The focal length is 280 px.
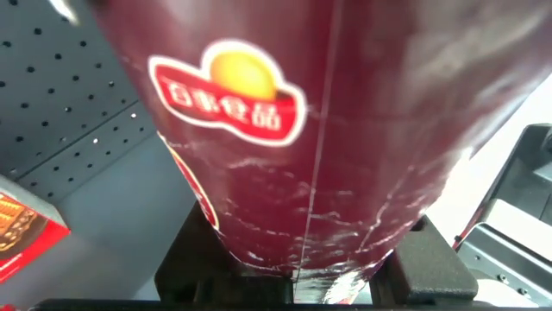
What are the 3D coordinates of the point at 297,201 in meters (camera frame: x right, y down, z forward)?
(0.003, 0.007, 0.046)

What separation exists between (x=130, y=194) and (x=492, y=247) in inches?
18.51

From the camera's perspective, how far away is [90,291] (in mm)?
264

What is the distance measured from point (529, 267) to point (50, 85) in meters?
0.57

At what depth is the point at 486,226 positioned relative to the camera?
379mm

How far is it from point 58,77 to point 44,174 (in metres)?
0.10

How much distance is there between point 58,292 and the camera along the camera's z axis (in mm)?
263

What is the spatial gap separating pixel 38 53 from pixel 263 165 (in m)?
0.30

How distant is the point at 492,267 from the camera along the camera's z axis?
386 mm

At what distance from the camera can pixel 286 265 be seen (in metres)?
0.06

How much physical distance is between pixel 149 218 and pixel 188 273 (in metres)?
0.27

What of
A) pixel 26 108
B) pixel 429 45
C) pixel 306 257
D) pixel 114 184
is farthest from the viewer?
pixel 114 184

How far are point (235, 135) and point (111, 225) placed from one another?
32.4 centimetres

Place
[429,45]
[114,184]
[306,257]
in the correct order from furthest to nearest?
[114,184] > [306,257] > [429,45]

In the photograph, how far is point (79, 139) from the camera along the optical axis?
303 millimetres

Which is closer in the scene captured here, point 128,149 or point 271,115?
point 271,115

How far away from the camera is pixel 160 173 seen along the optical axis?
0.34 metres

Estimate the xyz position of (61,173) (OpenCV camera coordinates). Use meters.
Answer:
(-0.235, 0.017, 0.305)

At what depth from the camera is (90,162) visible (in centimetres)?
32.4

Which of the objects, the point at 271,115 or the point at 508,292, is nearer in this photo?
the point at 271,115

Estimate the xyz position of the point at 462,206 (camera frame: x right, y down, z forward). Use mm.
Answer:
(291, 76, 438)

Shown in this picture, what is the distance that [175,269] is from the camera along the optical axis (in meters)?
0.07

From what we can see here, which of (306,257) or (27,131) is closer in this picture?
(306,257)
